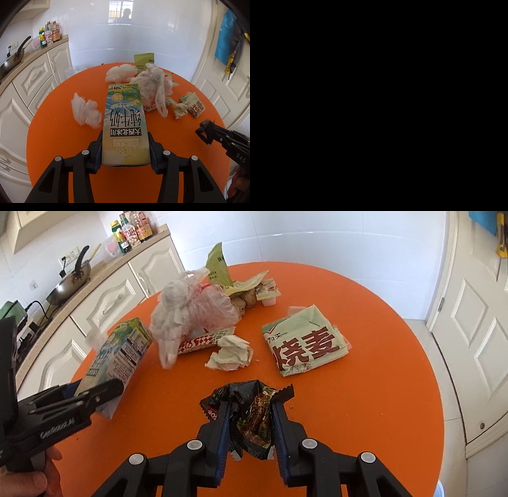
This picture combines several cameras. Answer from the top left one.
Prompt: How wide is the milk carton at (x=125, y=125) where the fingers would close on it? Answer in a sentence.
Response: The real-world width of the milk carton at (x=125, y=125) is close to 46 mm.

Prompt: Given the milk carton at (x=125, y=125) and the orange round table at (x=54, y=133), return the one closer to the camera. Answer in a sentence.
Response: Of the orange round table at (x=54, y=133) and the milk carton at (x=125, y=125), the one nearer the lens is the milk carton.

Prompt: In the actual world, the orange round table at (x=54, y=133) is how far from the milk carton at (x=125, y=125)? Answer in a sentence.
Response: The direct distance between the orange round table at (x=54, y=133) and the milk carton at (x=125, y=125) works out to 182 mm.

